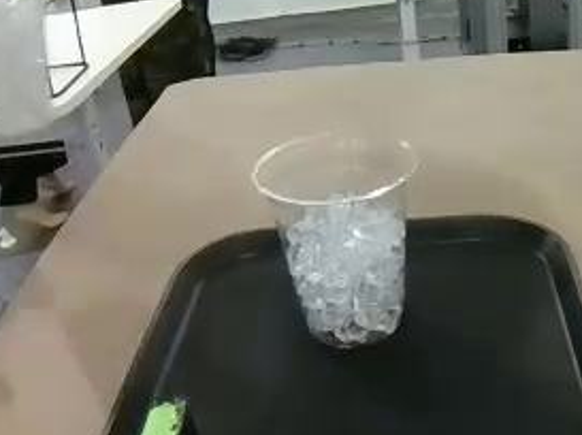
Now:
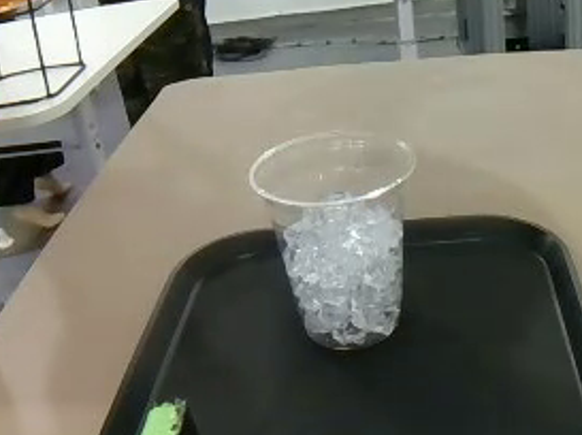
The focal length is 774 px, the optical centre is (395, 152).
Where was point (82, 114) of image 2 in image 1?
[85, 113]
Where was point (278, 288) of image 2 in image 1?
[281, 287]
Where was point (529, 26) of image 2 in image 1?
[531, 27]
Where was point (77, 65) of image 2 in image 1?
[80, 65]
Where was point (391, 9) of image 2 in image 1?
[393, 9]
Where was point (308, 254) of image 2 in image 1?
[311, 253]
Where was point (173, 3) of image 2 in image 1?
[176, 3]
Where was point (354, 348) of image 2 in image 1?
[357, 346]
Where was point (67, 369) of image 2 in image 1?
[70, 368]
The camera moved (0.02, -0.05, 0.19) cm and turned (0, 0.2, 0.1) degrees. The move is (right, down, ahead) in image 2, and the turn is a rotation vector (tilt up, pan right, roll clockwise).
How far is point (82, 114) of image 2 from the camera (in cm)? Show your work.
Match in image 1: (85, 113)
Lens distortion: too large to triangulate
Depth: about 103.4 cm
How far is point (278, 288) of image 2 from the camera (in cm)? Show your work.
Match in image 1: (281, 287)
Lens distortion: small
Without the rotation = (281, 287) rotated by (0, -0.2, -0.1) degrees = (278, 287)
Disparity in y = 287 - 288 = -1 px, too small to triangulate
Depth: about 50.4 cm
